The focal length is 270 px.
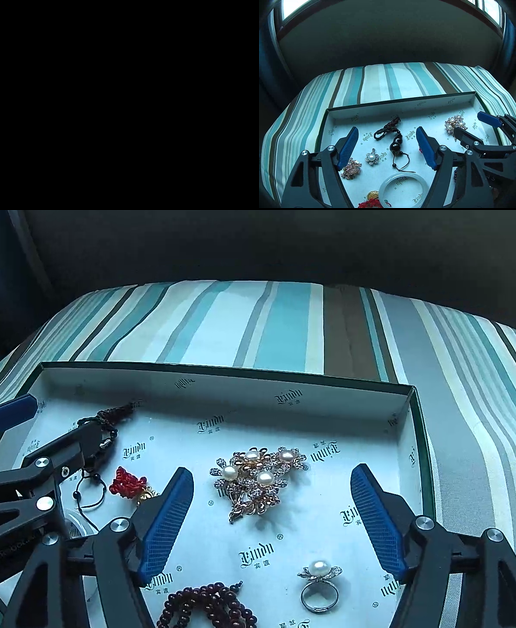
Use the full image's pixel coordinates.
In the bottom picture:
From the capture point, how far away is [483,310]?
1.400 ft

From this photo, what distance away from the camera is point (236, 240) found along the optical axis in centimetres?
46.4

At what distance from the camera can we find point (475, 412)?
17.6 cm

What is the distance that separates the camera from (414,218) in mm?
338

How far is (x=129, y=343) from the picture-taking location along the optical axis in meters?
0.251

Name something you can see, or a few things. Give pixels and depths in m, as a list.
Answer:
- shallow white printed box (408, 412): 0.141 m
- spiky gold pearl-cluster brooch (259, 482): 0.141 m

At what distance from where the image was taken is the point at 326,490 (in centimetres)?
14.6

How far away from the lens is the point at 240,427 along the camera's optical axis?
176 millimetres

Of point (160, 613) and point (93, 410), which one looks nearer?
point (160, 613)

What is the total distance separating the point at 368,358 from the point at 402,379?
0.125ft

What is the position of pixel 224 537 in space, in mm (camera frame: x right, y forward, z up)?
(-19, 136, -66)

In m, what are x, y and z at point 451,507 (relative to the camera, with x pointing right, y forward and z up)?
(0.121, 0.128, -0.059)

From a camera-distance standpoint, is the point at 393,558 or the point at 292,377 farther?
the point at 292,377

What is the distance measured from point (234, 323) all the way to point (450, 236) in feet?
1.664

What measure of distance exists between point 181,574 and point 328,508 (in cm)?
9.1

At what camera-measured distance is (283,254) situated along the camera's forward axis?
0.469 metres

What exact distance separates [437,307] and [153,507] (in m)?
0.384

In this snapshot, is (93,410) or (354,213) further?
(354,213)
